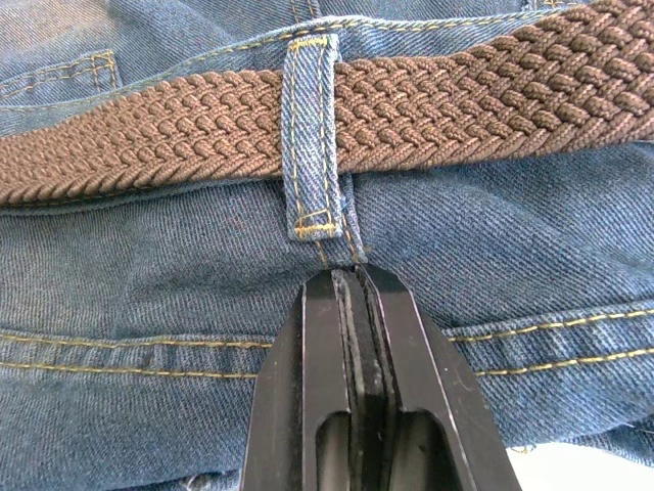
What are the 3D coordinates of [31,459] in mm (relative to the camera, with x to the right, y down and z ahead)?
(-69, 51, 93)

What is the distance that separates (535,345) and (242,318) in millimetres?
66

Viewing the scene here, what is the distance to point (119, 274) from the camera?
109mm

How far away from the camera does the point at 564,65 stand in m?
0.085

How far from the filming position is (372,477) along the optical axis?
6.5cm

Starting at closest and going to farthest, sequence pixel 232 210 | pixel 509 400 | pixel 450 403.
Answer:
pixel 450 403, pixel 509 400, pixel 232 210

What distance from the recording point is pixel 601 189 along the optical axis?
3.65 inches

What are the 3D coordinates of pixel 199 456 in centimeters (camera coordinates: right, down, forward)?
(-2.9, 5.0, 9.2)

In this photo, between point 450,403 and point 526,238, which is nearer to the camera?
point 450,403

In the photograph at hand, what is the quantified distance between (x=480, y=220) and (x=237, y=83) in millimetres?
69

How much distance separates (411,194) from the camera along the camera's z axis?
95mm

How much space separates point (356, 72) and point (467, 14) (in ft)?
0.189

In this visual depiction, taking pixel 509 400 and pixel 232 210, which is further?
pixel 232 210

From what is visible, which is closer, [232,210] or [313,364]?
[313,364]

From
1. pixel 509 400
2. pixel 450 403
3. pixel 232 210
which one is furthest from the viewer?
pixel 232 210

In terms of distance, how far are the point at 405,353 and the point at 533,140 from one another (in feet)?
0.183

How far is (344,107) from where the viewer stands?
3.74 inches

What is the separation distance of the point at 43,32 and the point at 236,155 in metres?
0.135

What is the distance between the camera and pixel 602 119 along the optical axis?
0.083 m

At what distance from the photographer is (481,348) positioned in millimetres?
84

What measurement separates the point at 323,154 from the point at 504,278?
0.050m

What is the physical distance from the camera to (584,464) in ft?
0.305

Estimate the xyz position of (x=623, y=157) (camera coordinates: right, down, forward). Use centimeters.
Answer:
(7.0, -2.0, 9.2)
